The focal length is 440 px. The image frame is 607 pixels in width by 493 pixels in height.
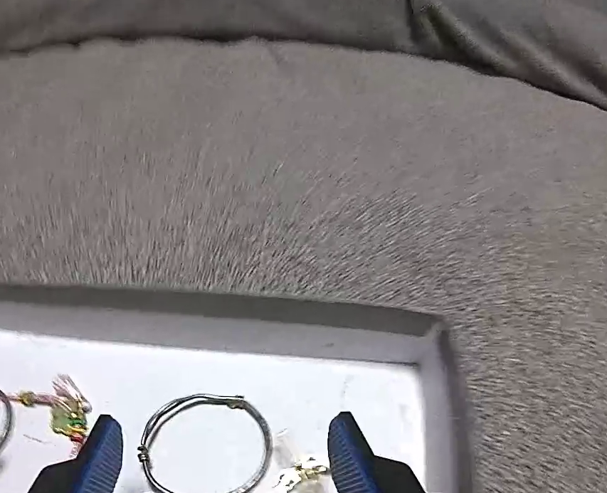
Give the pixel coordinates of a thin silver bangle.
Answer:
(206, 451)

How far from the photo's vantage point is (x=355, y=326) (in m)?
0.168

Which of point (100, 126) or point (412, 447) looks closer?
point (412, 447)

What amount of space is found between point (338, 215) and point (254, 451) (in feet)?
0.488

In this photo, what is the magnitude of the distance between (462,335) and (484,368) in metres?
0.020

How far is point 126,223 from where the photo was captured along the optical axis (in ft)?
0.829

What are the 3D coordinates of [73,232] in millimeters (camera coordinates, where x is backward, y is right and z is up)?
(-246, -141, 12)

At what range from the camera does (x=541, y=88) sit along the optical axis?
0.467 metres

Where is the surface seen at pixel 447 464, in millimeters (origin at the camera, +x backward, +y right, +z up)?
(-132, 53, -72)

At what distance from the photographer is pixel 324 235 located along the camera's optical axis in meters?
0.246

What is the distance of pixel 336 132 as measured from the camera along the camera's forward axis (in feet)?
1.100

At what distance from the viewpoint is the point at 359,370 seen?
0.179 metres

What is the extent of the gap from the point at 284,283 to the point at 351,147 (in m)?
0.144

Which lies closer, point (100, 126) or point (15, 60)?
point (100, 126)

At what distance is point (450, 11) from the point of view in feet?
1.505

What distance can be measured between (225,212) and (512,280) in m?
0.171

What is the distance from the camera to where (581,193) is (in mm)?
300

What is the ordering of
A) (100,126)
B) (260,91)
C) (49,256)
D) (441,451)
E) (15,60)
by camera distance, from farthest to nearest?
(15,60)
(260,91)
(100,126)
(49,256)
(441,451)
